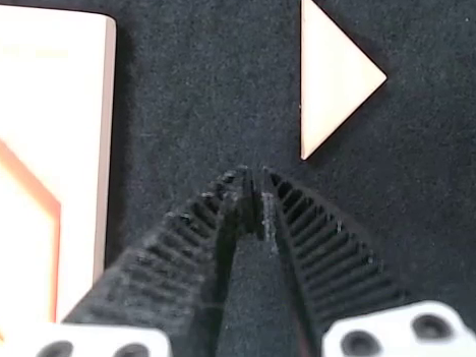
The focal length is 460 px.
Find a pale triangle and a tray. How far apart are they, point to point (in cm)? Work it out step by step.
Pale triangle: at (331, 76), depth ≈ 13.6 cm
Tray: at (62, 66), depth ≈ 14.3 cm
Difference across the image ≈ 8.2 cm
Depth difference = 14.3 - 13.6 = 0.7 cm
Distance = √(difference across the image² + depth difference²) = √(8.2² + 0.7²) = 8.2 cm
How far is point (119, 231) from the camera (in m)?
0.14
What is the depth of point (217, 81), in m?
0.14
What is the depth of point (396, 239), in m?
0.15
